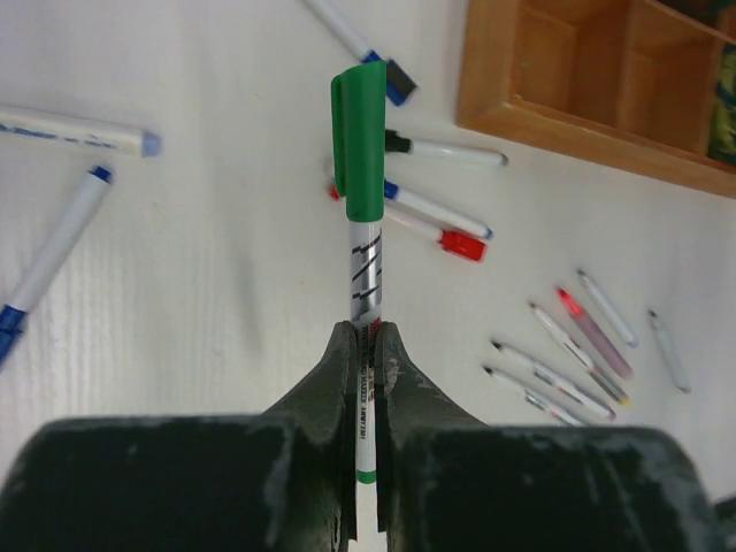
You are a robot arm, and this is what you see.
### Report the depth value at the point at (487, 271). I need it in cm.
About 29.7 centimeters from the camera.

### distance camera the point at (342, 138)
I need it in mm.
It's about 122 millimeters away.

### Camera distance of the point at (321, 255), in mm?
251 millimeters, roughly.

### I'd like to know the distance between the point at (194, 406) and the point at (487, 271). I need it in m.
I'd say 0.193 meters.

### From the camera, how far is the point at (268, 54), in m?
It's about 0.232 meters away.

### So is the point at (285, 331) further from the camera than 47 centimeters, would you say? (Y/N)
N.

